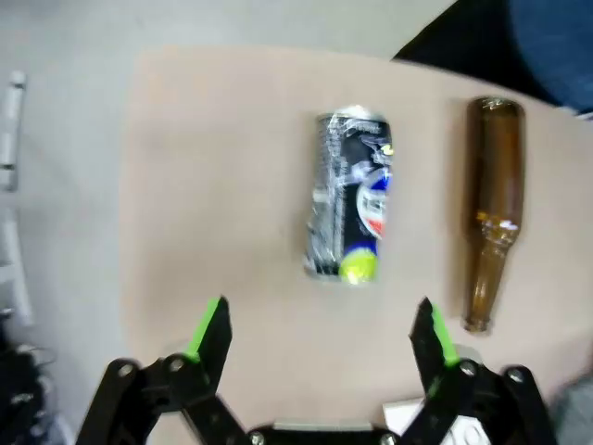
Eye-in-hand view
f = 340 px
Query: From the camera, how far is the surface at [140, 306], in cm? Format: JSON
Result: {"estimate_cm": 23.3}
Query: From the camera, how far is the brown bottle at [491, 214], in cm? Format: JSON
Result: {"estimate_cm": 27.1}
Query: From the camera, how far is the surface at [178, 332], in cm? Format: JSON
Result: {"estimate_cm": 23.9}
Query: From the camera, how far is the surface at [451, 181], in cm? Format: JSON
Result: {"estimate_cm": 29.6}
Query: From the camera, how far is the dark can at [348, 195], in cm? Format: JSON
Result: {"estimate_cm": 23.5}
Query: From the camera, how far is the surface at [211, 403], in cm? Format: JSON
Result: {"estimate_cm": 8.1}
